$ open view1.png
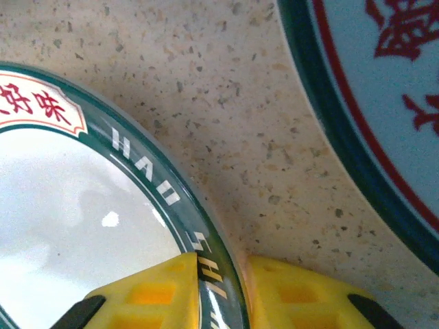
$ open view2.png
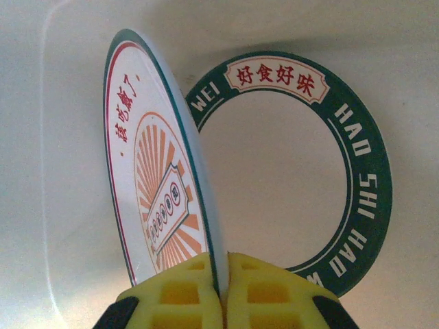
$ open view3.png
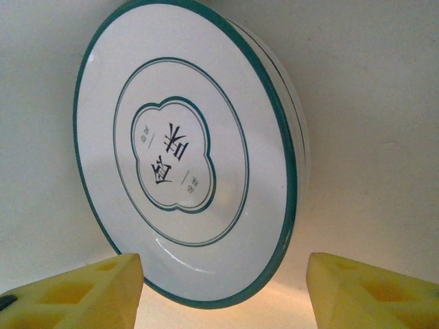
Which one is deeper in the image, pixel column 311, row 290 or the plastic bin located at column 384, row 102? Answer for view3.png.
the plastic bin located at column 384, row 102
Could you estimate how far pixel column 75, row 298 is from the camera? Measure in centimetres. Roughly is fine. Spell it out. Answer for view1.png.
fourteen centimetres
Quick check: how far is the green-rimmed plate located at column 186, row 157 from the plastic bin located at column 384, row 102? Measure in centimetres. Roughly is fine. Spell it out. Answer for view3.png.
eleven centimetres
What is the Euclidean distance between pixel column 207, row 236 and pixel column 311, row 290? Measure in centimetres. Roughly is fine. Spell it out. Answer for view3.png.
eight centimetres
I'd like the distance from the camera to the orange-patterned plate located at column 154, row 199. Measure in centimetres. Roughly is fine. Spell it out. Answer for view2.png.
sixteen centimetres
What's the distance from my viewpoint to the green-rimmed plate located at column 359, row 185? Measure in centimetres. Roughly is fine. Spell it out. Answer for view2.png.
fifteen centimetres
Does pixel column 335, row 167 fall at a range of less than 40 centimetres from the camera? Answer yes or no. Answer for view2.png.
yes
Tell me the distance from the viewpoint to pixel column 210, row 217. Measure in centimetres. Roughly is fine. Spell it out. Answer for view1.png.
eight centimetres
